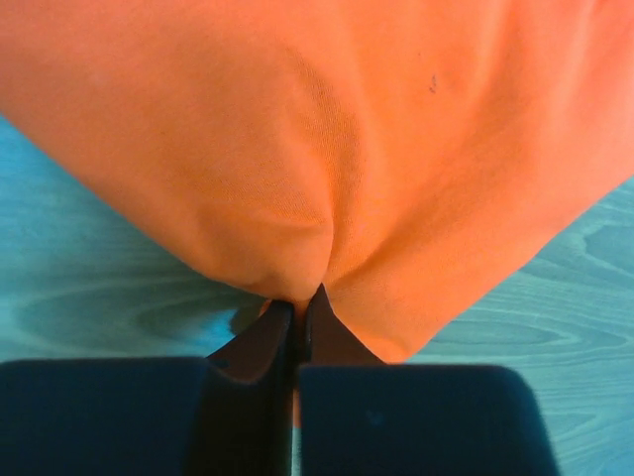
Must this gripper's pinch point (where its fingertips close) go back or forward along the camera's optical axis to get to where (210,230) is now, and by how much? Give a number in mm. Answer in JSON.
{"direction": "back", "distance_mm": 22}

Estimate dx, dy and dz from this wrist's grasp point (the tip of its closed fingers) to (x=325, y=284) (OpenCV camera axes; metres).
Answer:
(0.008, 0.000, 0.005)

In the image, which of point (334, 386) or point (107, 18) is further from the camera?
point (107, 18)

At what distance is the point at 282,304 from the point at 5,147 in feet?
0.292

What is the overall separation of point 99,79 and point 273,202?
61mm

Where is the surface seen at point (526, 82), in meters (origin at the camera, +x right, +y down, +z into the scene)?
(0.092, -0.071, 0.171)

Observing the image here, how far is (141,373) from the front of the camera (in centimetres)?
3.3

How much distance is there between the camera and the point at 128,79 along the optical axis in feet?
0.359

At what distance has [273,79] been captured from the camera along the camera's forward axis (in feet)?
0.407

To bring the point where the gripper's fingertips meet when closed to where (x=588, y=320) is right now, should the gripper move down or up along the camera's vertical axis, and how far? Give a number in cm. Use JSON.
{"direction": "down", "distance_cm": 4.1}

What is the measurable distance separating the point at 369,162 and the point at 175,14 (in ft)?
0.262

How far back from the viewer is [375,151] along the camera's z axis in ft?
0.494

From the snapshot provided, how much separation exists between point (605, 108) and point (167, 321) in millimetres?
227

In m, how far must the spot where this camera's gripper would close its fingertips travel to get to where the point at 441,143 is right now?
0.085

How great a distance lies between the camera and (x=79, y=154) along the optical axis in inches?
4.31

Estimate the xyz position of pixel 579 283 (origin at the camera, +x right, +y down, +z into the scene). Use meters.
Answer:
(0.179, 0.027, 0.265)

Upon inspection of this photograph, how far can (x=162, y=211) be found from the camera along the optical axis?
0.121m

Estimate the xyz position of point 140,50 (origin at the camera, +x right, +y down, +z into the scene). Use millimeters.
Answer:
(-51, -55, 109)

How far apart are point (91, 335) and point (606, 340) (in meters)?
0.360

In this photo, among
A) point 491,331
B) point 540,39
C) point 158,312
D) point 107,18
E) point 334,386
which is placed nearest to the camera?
point 334,386

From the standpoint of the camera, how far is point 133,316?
13.4 cm

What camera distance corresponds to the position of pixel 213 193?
0.127 meters

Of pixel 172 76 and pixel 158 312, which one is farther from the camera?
pixel 158 312

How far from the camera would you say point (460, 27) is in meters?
0.151

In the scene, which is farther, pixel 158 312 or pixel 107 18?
pixel 158 312

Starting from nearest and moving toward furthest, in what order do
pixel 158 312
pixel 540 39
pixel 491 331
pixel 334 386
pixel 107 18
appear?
pixel 334 386
pixel 107 18
pixel 158 312
pixel 540 39
pixel 491 331

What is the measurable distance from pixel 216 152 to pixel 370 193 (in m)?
0.062
